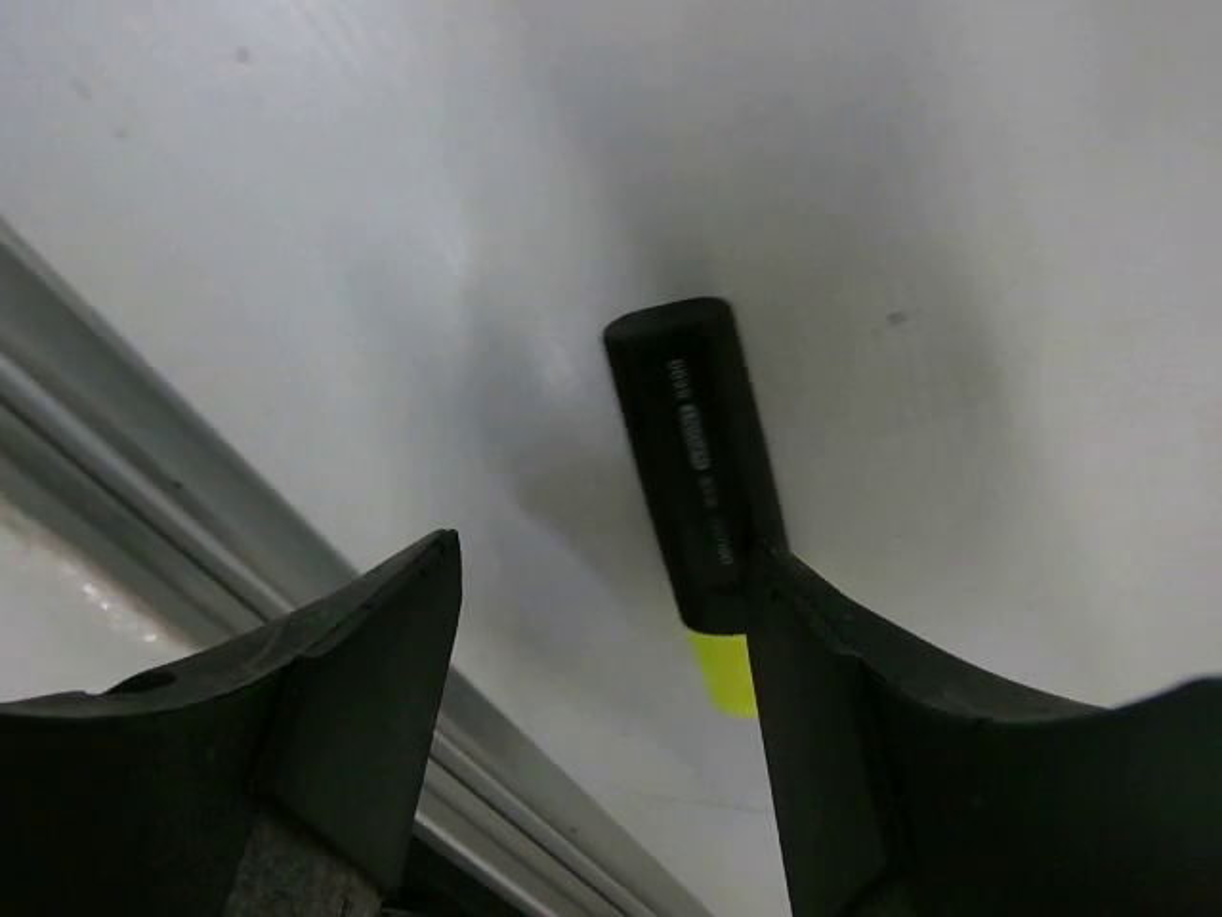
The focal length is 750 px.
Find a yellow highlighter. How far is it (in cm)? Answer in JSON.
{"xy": [676, 352], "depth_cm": 12.9}
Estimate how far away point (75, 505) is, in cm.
18.1
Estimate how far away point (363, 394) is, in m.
0.15
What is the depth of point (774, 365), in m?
0.14
